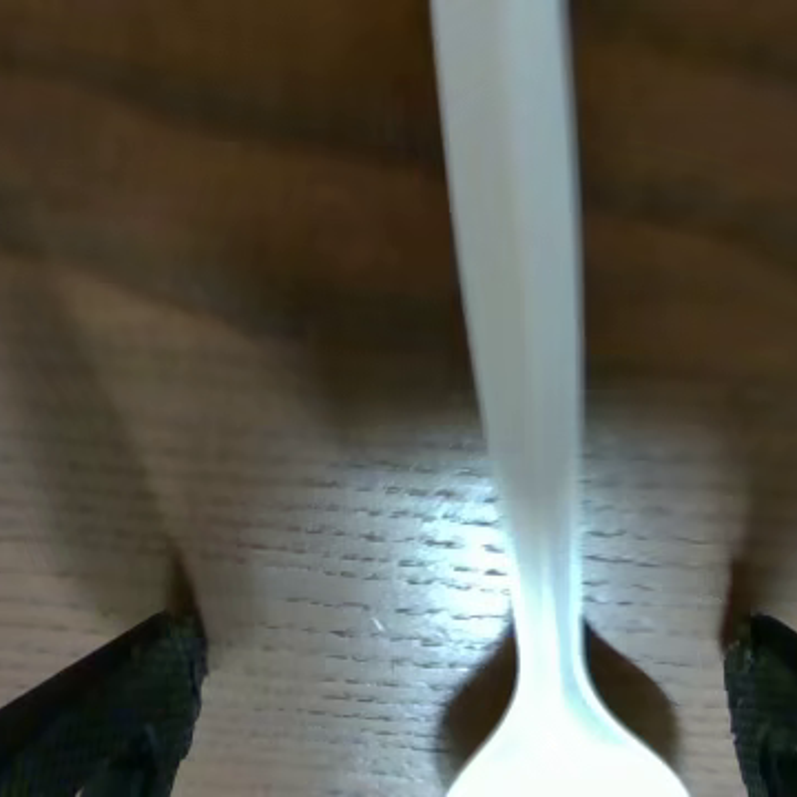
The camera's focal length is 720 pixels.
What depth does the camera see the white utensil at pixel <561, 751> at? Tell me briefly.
Maybe 98 mm.
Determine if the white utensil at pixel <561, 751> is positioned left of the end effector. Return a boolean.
False
